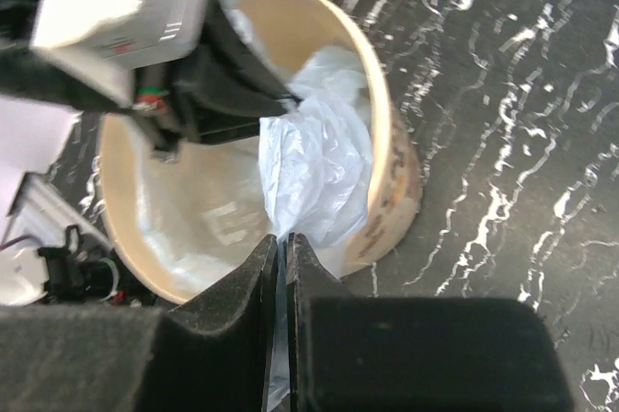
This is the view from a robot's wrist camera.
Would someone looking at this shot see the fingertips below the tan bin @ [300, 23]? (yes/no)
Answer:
Yes
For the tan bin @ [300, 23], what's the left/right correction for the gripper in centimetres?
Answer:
0.9 right
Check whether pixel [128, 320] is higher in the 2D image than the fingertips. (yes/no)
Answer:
No
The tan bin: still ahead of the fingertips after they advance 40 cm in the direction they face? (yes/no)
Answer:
No
